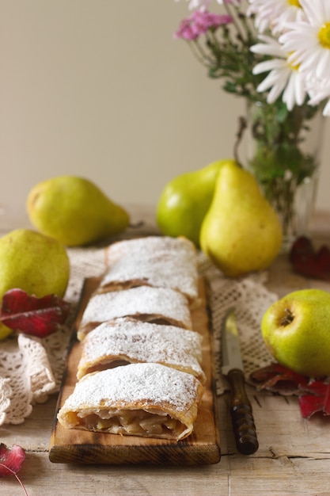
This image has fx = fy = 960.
The span of the glass vase at pixel 286,161 along its longest direction is 0.150 m.
A gripper closing on the green pear at pixel 240,224 needs an opening of about 0.079 m.
Judging from the image, the green pear at pixel 240,224 is about 0.113 m long.
The breadth of the wooden cutting board at pixel 136,444 is about 0.122 m.
For the glass vase at pixel 286,161, the width is 0.076 m.
The longest side of the strudel slice at pixel 135,402 is approximately 0.100 m.
